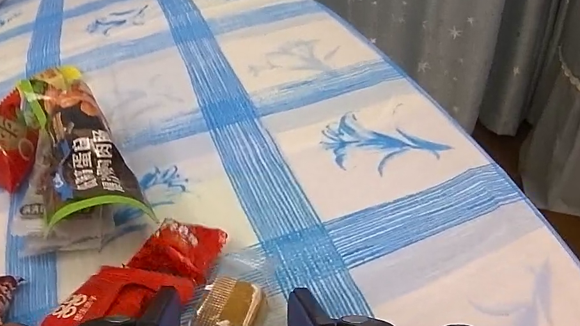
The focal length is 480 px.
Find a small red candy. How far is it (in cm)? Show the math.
Location: (185, 250)
Edges: (146, 241), (216, 258)
Span in the image = √((216 - 146)² + (258 - 241)²) = 72 px
Actual span ≈ 2.9 cm
Depth = focal length · actual span / span in the image = 480 · 2.9 / 72 = 19.3 cm
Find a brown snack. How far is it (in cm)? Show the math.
Location: (231, 311)
Edges: (202, 300), (263, 318)
Span in the image = √((263 - 202)² + (318 - 300)²) = 64 px
Actual span ≈ 2.3 cm
Depth = focal length · actual span / span in the image = 480 · 2.3 / 64 = 17.2 cm
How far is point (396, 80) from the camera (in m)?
0.28
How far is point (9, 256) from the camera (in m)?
0.21
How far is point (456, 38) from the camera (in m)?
1.00
